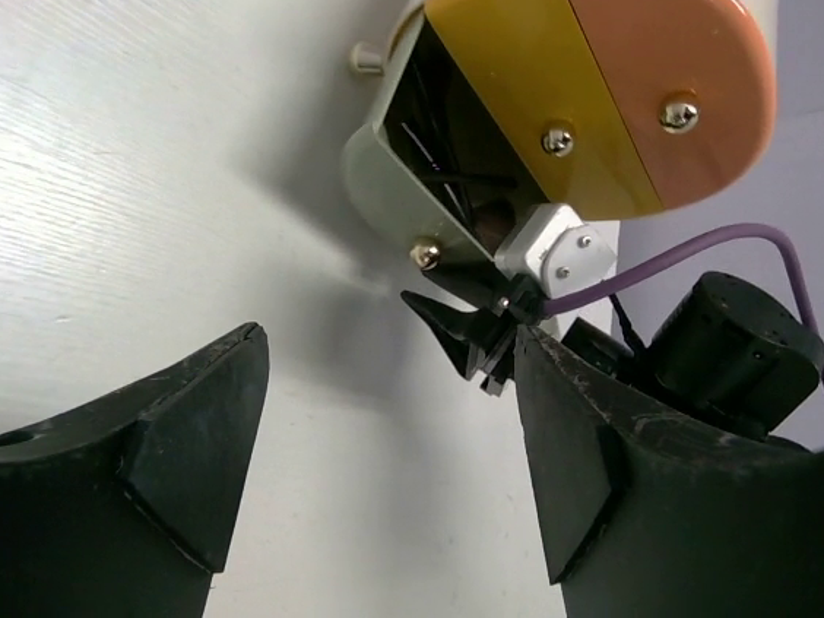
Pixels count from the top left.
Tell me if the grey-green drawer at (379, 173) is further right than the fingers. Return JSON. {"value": false}
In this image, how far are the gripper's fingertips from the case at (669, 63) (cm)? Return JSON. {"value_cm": 25.2}
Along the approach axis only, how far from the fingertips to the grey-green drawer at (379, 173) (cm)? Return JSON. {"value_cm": 16.3}
